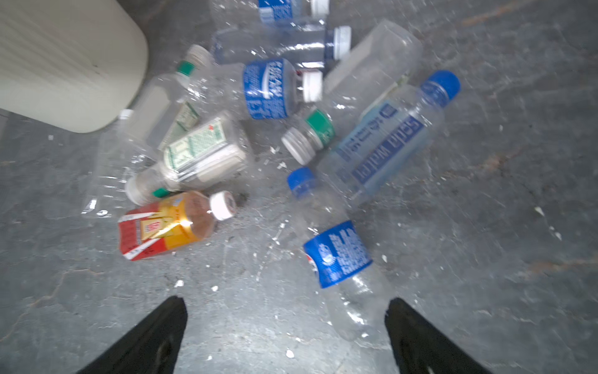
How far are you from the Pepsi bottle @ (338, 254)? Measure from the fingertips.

10.1 centimeters.

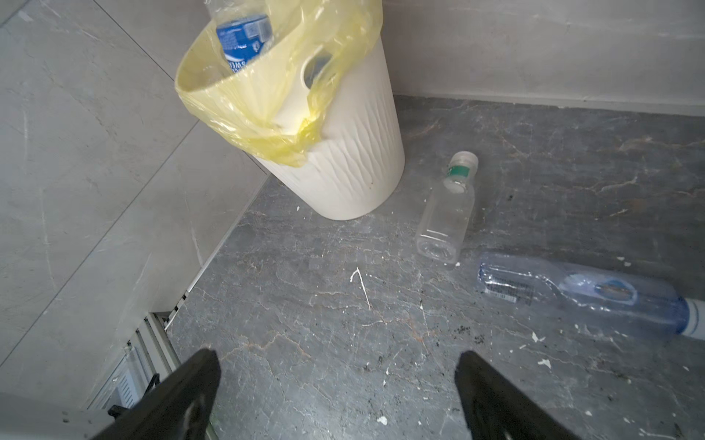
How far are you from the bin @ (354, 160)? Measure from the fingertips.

28.3 centimeters.

